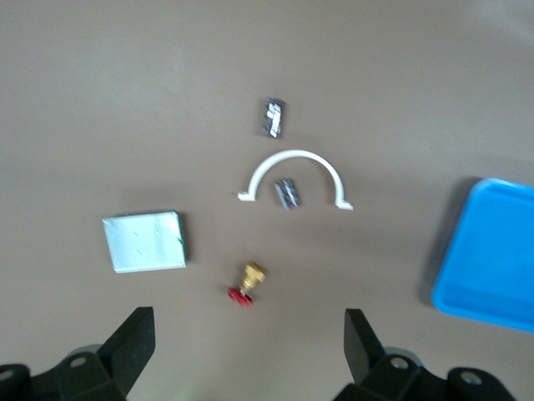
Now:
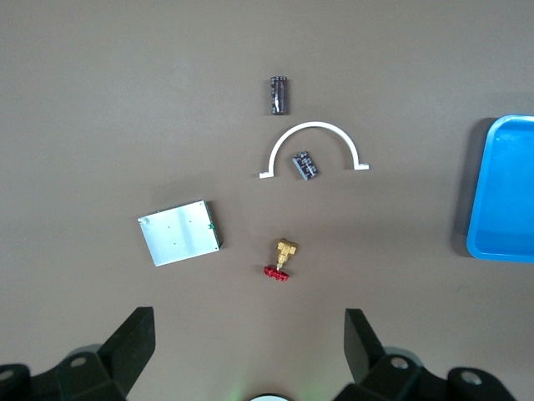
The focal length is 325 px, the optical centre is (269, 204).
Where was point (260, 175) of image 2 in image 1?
[239, 195]
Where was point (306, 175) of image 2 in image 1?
[287, 204]
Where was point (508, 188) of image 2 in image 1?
[480, 247]
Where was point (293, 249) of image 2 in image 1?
[260, 275]
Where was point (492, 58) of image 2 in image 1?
[489, 119]
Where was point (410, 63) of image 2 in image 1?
[409, 108]
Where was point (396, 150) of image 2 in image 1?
[381, 193]
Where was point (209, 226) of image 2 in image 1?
[178, 240]
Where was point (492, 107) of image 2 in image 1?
[481, 167]
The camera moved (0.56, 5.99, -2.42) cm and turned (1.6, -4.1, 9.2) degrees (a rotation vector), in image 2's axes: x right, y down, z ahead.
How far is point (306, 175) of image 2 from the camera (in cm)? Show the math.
Match in image 1: (287, 204)
Lens distortion: small
With the camera's turn undone = (287, 204) rotated by (-1.6, 4.1, -9.2) degrees = (311, 208)
Shift in y = 208 - 175 = 33 px
Pixels from centre = 208 - 204 = 4 px
Depth = (focal length * move down - pixels from centre * move ahead) / shift = (325 * 5.99 - 4 * (-2.42)) / 33 = (1946.75 - (-9.68)) / 33 = 1956.43 / 33 = 59.3 cm
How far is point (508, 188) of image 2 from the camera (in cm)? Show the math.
Match in image 1: (480, 247)
Lens distortion: small
With the camera's turn undone = (480, 247) rotated by (-1.6, 4.1, -9.2) degrees = (521, 221)
Shift in y = 221 - 188 = 33 px
Pixels from centre = 221 - 204 = 17 px
Depth = (focal length * move down - pixels from centre * move ahead) / shift = (325 * 5.99 - 17 * (-2.42)) / 33 = (1946.75 - (-41.14)) / 33 = 1987.89 / 33 = 60.2 cm
